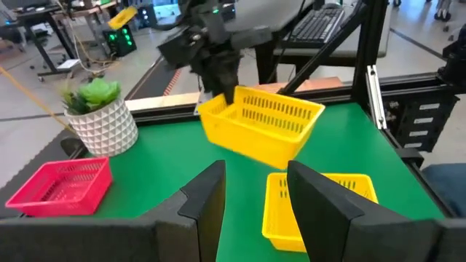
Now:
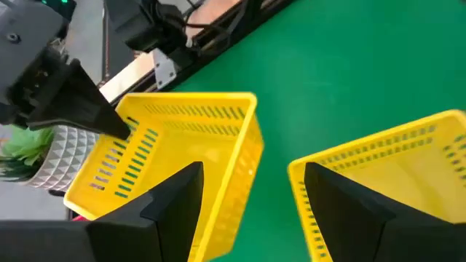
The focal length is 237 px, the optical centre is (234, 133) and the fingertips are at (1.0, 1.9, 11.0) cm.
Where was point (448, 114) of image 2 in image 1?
[362, 175]
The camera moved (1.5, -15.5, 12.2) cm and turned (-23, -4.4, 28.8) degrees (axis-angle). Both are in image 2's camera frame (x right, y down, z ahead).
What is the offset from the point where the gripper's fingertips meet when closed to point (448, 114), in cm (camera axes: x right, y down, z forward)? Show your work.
Same point in image 1: (362, 175)
Lens distortion: small
With the camera's turn undone = (362, 175) rotated by (23, 4.4, -28.8) degrees = (376, 1)
Parallax in y = 1 - 114 = -113 px
Pixels from centre = 1 - 133 = -132 px
Depth = (focal length × move down - pixels from centre × move ahead) / parallax = (237 × (-15.5) - (-132) × 12.2) / (-113) = (-3673.5 - (-1610.4)) / (-113) = -2063.1 / (-113) = 18.3 cm
Right of the camera ≈ 16.8 cm
Down from the camera ≈ -1.4 cm
From the fingertips = (right, down, depth) - fingertips = (16.8, -1.4, 18.3) - (1.0, 1.9, 11.0) = (15.8, -3.3, 7.3) cm
Between the fingers? no
